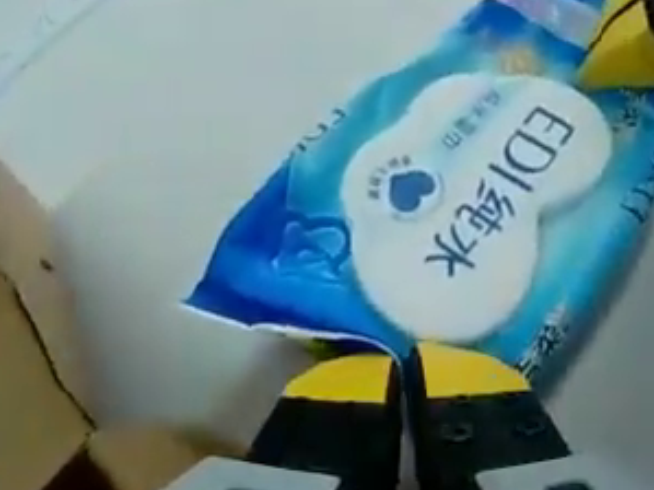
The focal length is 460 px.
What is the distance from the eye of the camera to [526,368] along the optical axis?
12.6cm

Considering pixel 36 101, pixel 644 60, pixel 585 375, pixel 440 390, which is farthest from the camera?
pixel 36 101

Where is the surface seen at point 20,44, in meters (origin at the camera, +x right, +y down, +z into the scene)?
(-0.251, -0.135, 0.282)

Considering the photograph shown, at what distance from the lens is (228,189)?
210 millimetres

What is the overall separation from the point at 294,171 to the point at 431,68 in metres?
0.067

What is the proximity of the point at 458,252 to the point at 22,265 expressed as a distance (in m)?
0.141

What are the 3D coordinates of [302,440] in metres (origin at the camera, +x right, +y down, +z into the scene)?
(-0.006, 0.037, 0.083)

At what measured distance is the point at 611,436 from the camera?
14.6cm

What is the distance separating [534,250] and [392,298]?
0.152 feet

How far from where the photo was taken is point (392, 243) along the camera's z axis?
14.0 centimetres

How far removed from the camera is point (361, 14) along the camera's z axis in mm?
241

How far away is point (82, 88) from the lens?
0.250m

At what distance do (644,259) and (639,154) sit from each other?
53 mm

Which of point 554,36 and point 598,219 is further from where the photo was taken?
point 554,36

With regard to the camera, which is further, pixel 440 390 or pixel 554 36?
pixel 554 36

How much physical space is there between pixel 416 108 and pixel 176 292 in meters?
0.127

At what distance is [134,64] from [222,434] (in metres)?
0.211

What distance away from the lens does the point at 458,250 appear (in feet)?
0.446

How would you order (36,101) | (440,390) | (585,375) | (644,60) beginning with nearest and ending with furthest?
(440,390) < (644,60) < (585,375) < (36,101)

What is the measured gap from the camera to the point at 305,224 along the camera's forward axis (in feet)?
0.481

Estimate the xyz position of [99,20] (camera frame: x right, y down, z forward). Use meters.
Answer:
(-0.171, -0.146, 0.274)

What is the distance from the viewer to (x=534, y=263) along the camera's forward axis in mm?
132

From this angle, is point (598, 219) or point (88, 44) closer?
point (598, 219)
